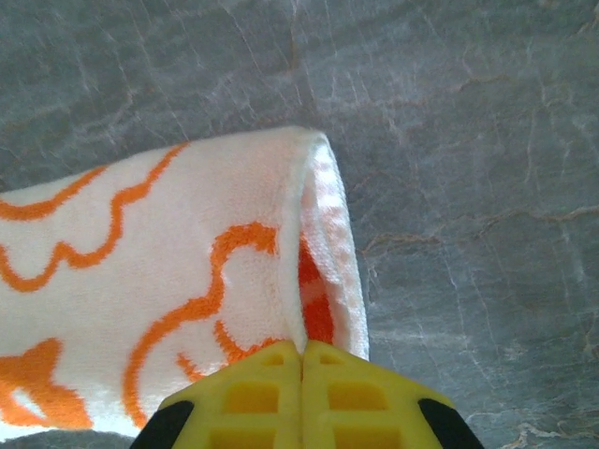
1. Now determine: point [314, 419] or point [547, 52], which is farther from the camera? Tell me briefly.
Probably point [547, 52].
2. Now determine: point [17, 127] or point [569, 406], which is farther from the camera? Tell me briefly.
Probably point [17, 127].
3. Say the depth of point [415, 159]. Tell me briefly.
Close to 14 centimeters.
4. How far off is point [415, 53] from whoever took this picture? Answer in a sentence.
It's 14 centimeters away.
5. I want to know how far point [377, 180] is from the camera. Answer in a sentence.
It's 15 centimeters away.
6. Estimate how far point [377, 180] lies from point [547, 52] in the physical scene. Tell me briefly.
Roughly 7 centimeters in a straight line.
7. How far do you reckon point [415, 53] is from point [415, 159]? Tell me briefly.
Close to 4 centimeters.
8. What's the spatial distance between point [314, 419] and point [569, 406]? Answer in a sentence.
I'd say 14 centimeters.
